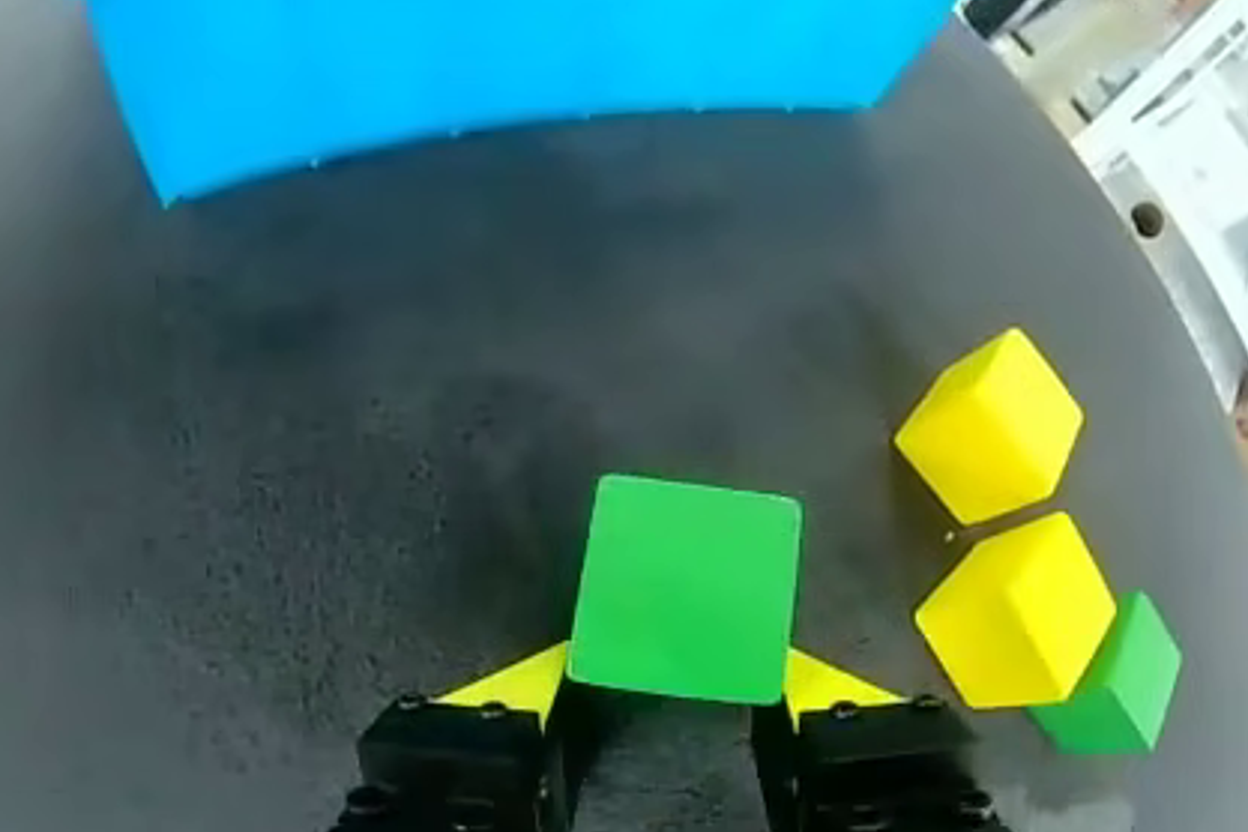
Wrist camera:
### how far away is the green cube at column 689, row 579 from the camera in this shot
The green cube at column 689, row 579 has a depth from the camera of 8.3 centimetres.

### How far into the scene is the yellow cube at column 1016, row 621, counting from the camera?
From where the picture was taken, the yellow cube at column 1016, row 621 is about 10.3 centimetres away.

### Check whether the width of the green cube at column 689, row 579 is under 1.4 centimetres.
nope

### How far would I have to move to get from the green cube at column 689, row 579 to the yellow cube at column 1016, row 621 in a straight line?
In the real scene, the green cube at column 689, row 579 and the yellow cube at column 1016, row 621 are separated by 6.6 centimetres, point to point.

